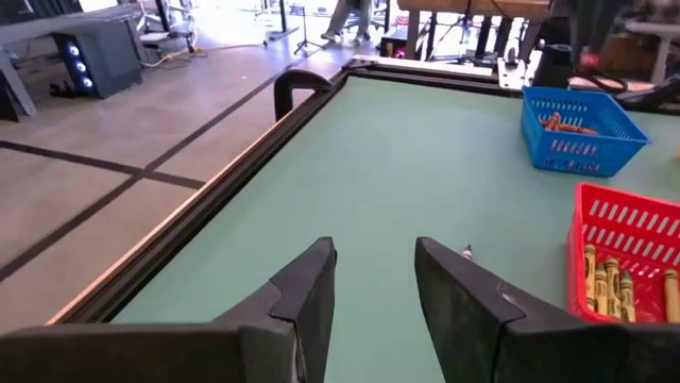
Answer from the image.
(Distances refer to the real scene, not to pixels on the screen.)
The Euclidean distance from point [88, 134] to point [404, 349] measures 2.67 metres.
Point [71, 54] sits 2.53 metres from the camera.
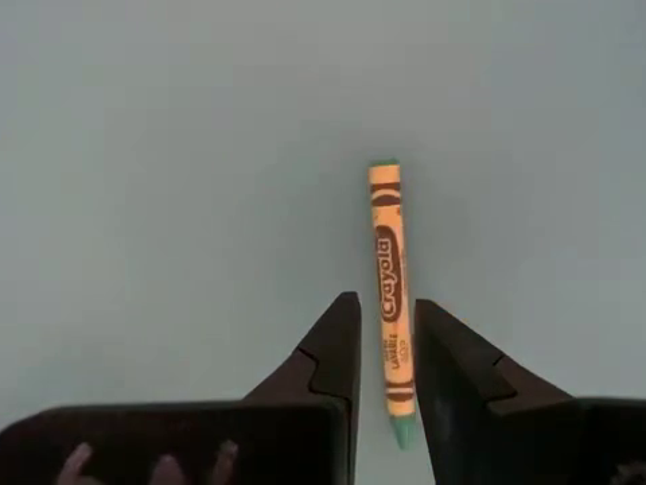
The Euclidean distance from point [499, 186] to point [265, 169] measures 0.07 metres.
Point [210, 247] sits 0.14 metres from the camera.
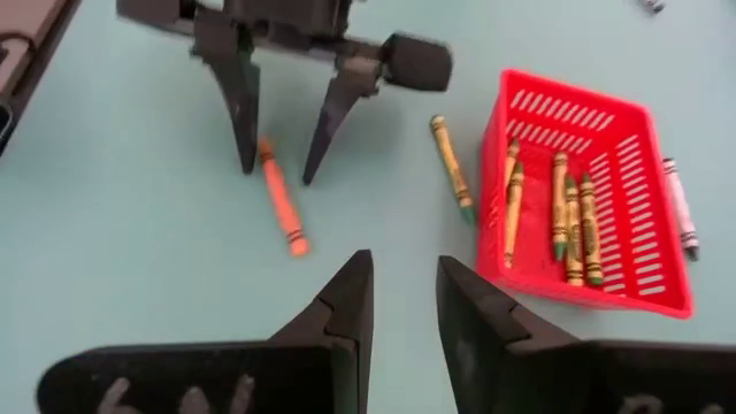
The Euclidean distance from point [276, 41] to point [56, 67] measures 0.17 metres.
Point [681, 293] sits 0.21 metres from the camera.
